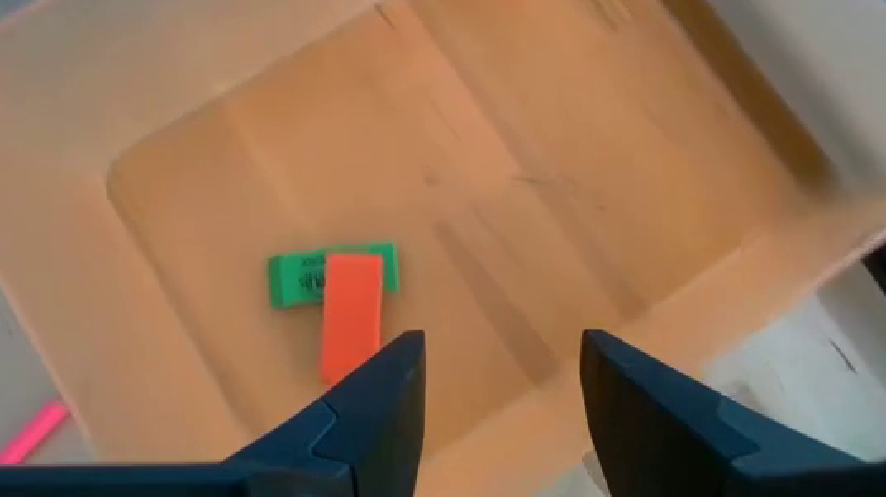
1. Is the green eraser at (296, 268) closer to the image's left edge than to its right edge?
yes
2. If the gripper sweeps from the far right of the camera view to the far left, does it pass the small orange-red eraser at (352, 269) before or after passing its current position?
after
